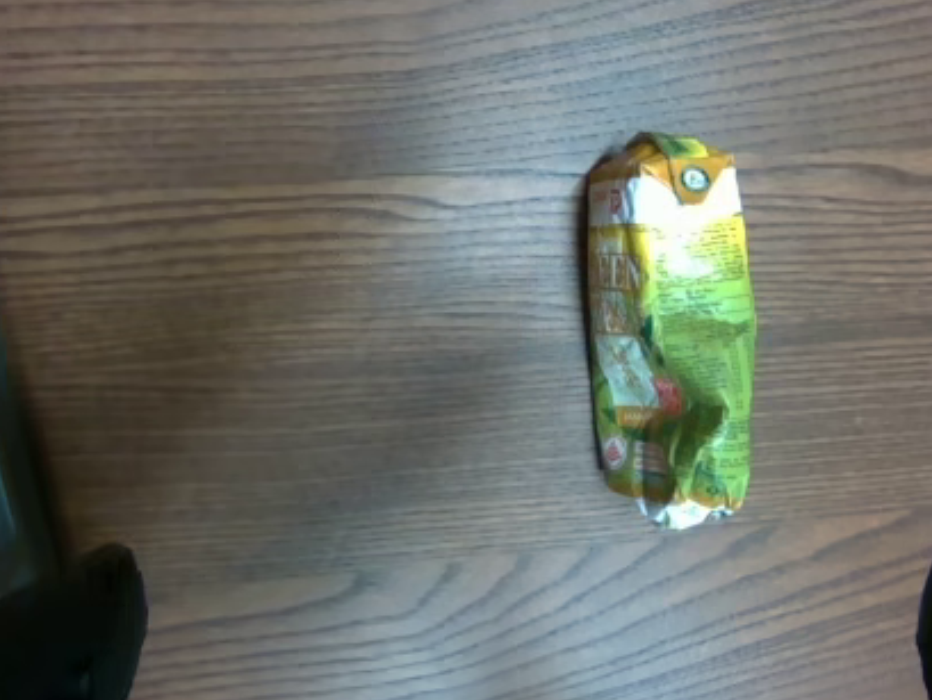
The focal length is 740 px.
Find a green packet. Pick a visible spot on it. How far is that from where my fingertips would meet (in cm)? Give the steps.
Where the fingertips would meet: pixel (513, 588), depth ≈ 9.5 cm
Green packet: pixel (671, 302), depth ≈ 25.8 cm
Ahead = object depth − fingertip depth = 25.8 − 9.5 = 16.3 cm
Right of the fingertips ≈ 5.3 cm
Down from the fingertips ≈ -4.2 cm
Distance = √(ahead² + right² + down²) = √(16.3² + 5.3² + (-4.2)²) = 17.6 cm
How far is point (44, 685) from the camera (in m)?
0.078
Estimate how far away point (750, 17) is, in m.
0.300
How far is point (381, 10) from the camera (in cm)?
28.2
